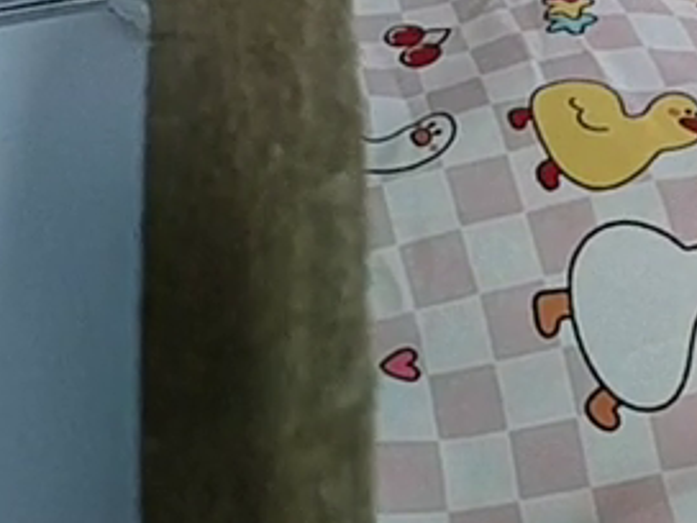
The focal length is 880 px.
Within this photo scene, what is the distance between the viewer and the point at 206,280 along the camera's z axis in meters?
0.056

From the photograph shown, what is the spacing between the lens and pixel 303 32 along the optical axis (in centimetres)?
6.0

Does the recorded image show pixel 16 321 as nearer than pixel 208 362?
No

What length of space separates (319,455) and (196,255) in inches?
0.59

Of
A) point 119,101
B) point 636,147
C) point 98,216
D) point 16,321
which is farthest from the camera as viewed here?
point 119,101

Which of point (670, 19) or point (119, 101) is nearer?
point (670, 19)

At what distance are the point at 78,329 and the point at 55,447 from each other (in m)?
0.051

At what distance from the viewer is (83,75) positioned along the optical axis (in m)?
0.421

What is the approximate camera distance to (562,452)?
0.602 feet

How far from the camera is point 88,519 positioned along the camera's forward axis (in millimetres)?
279

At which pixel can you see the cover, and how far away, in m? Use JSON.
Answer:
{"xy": [675, 360], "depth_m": 0.186}

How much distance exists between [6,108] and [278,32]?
1.242 ft

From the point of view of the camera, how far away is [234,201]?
0.057 m

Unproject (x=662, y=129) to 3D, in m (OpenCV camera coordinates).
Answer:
(0.078, -0.034, 0.209)

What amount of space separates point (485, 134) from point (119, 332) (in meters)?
0.176

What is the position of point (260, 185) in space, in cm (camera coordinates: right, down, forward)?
(-0.6, -0.5, 5.7)

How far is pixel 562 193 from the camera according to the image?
8.12 inches

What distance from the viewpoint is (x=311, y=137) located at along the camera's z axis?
58 mm
